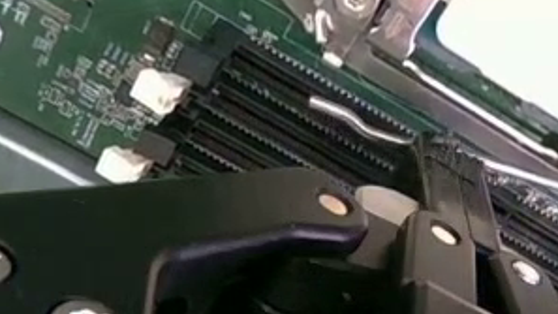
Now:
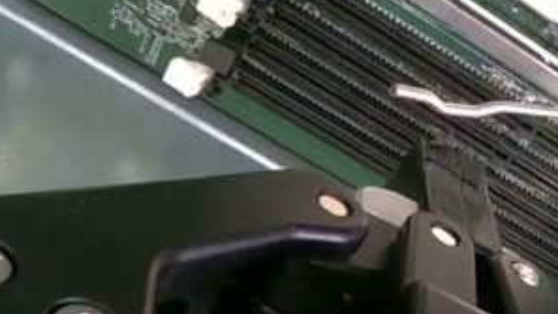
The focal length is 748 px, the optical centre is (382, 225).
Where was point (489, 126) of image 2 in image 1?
hidden
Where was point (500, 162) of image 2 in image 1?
hidden
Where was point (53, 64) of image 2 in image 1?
out of view
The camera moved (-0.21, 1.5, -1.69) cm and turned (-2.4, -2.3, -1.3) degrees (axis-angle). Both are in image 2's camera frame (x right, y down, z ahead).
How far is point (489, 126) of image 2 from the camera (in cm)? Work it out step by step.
In image 1: hidden, so can't triangulate
Estimated depth ≈ 18.9 cm
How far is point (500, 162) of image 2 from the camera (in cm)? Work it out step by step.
In image 1: hidden, so can't triangulate
Estimated depth ≈ 19.4 cm
